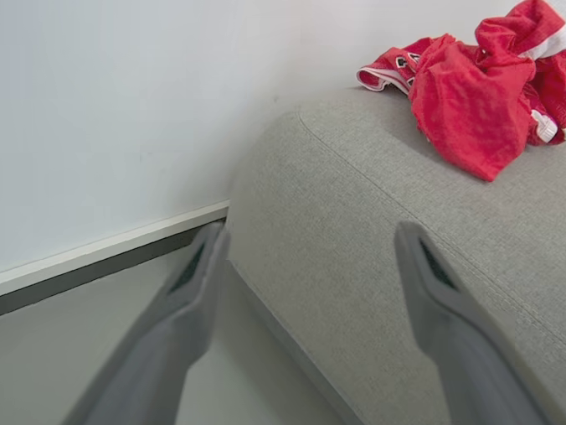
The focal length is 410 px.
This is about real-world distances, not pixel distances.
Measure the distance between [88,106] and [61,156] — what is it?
6.4 cm

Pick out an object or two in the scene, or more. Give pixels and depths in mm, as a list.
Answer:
- seat [561, 287]: 319 mm

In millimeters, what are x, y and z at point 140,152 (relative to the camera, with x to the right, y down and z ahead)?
(-179, -77, 520)

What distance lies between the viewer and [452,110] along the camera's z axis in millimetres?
382

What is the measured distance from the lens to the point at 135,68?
44.3cm

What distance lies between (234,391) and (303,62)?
0.471 metres

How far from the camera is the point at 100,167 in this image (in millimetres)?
498

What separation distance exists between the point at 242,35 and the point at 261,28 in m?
0.029

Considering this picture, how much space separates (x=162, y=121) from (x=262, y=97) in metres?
0.159

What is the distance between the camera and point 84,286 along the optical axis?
1.948 feet

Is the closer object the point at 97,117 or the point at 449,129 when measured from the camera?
the point at 449,129

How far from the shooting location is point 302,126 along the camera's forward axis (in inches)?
17.52

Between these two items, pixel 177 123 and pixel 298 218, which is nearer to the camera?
pixel 298 218

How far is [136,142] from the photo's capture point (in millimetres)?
508

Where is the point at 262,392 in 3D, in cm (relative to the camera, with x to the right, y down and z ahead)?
(-2.7, 23.7, 54.4)

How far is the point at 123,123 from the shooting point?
0.478 metres

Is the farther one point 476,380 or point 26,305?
point 26,305

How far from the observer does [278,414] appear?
52.7cm
